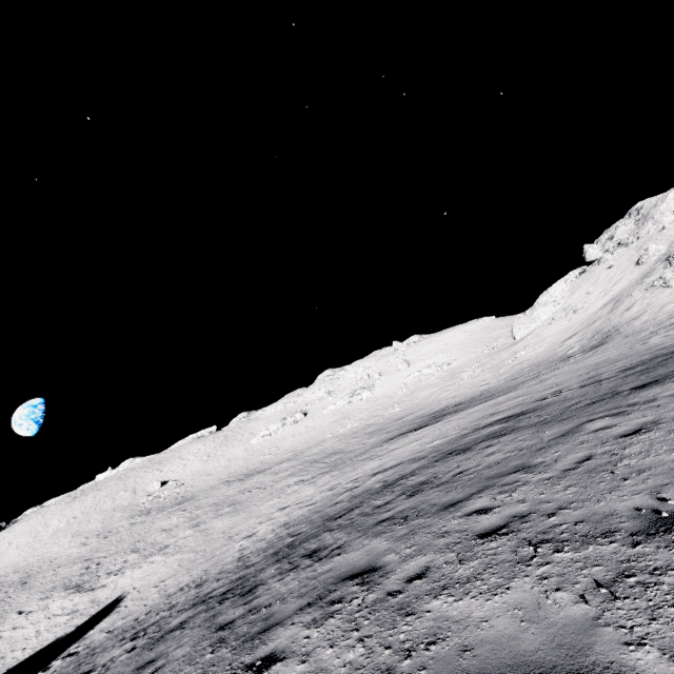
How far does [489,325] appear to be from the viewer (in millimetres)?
74750

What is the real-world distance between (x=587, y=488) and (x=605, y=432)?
10.0ft

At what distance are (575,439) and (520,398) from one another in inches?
536

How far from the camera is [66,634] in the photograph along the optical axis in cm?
2234

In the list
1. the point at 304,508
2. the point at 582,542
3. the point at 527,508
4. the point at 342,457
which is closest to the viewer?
the point at 582,542

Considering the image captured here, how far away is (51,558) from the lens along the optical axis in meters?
43.4

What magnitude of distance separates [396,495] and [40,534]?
7051 centimetres

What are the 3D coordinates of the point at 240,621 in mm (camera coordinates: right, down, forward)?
(-1920, 5676, 6715)

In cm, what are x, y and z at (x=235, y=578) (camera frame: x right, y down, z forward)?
(-371, 881, 1229)

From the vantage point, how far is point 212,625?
7.63 meters

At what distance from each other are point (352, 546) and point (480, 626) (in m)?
5.03

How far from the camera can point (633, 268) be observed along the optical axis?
44469 mm

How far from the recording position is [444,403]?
44094 mm

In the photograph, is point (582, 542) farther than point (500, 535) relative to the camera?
No

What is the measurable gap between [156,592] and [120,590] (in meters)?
7.87

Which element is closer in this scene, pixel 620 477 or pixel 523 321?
pixel 620 477

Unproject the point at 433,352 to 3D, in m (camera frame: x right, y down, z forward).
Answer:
(20.89, 3.31, 73.06)

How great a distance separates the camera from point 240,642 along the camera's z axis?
5.54 meters

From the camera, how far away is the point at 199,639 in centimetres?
698

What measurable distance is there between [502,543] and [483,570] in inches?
25.8

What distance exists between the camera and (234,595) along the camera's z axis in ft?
31.0

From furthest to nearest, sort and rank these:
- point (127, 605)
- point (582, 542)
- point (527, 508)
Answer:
point (127, 605) → point (527, 508) → point (582, 542)

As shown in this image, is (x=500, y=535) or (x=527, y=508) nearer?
(x=500, y=535)
